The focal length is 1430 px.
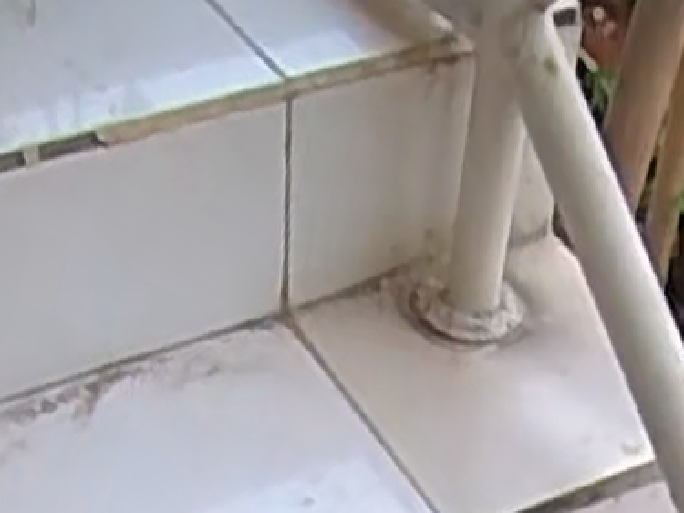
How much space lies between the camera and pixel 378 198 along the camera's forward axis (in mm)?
1200

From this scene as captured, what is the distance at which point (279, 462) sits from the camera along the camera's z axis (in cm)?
109.4

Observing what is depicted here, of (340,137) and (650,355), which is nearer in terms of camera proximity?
(650,355)

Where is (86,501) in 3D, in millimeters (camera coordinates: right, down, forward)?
(-189, 181, 1050)

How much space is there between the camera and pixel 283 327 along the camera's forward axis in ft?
3.654

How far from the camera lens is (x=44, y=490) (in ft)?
3.391

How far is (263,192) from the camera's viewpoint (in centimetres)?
107.9

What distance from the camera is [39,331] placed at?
1.041 metres

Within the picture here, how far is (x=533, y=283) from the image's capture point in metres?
1.148

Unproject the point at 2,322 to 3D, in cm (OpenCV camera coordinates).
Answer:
(-24.6, 4.8, 102.5)

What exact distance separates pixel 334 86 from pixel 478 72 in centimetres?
11.1

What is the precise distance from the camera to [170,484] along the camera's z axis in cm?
107.3

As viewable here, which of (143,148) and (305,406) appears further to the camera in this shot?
(305,406)

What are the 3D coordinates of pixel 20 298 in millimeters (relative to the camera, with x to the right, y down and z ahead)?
(-231, 30, 1020)

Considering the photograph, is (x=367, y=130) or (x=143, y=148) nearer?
(x=143, y=148)

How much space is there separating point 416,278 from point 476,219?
0.256ft

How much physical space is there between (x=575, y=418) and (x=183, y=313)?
0.300 meters

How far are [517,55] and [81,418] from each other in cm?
40.9

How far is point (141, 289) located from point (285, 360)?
0.413 ft

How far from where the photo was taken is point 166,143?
3.240 feet

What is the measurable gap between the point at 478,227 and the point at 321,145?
0.463 ft
